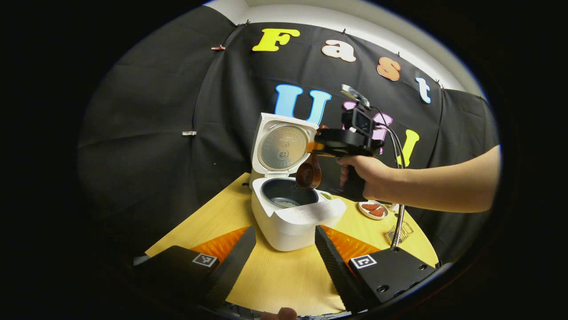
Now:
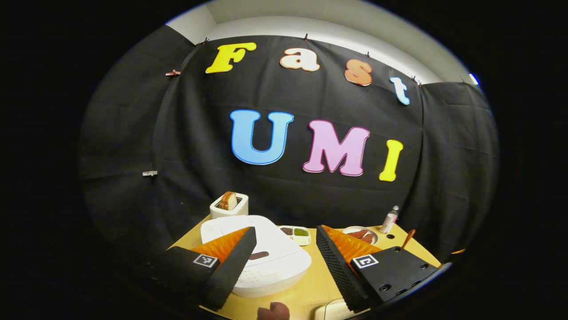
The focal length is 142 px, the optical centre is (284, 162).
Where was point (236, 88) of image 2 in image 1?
[282, 66]
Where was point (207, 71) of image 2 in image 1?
[253, 49]
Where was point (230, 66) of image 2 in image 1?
[276, 47]
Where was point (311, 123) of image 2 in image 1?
[345, 104]
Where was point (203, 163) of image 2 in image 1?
[245, 127]
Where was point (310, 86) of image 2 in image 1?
[346, 73]
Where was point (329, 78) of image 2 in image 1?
[363, 70]
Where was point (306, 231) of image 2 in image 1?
[329, 196]
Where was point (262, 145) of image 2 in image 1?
[302, 116]
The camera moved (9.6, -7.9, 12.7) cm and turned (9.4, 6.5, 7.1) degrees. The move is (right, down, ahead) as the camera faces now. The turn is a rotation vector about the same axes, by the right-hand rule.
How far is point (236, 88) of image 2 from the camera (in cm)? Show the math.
In image 1: (282, 66)
Lens distortion: too large to triangulate
Depth ≈ 67.1 cm
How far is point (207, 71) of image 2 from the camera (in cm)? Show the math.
In image 1: (253, 49)
Lens distortion: too large to triangulate
Depth ≈ 62.3 cm
